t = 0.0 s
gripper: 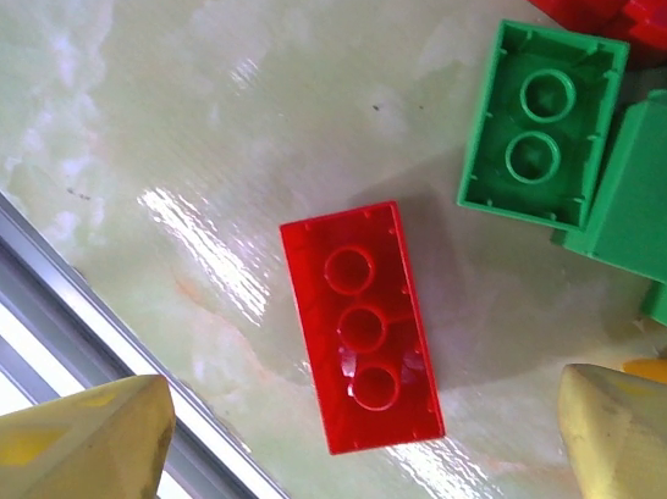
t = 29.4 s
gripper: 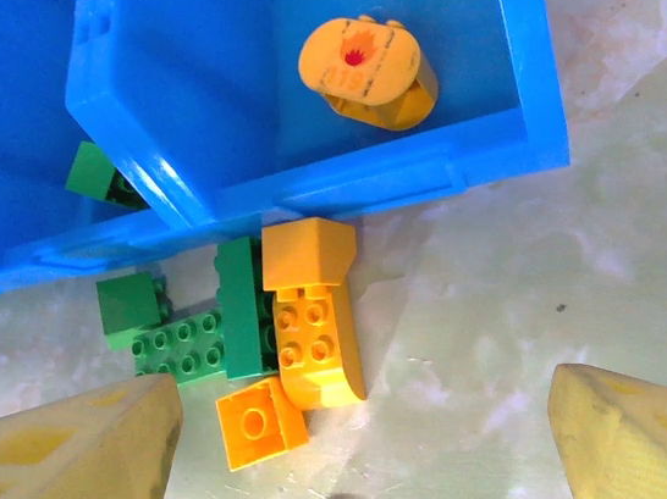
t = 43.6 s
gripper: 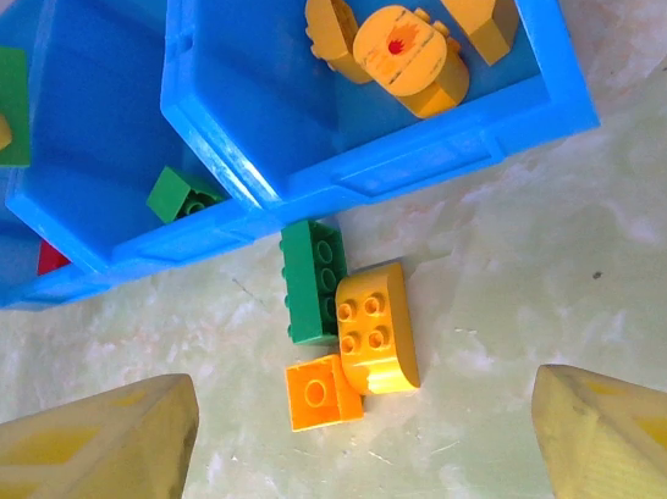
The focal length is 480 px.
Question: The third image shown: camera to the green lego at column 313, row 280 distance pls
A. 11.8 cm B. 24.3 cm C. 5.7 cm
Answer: B.

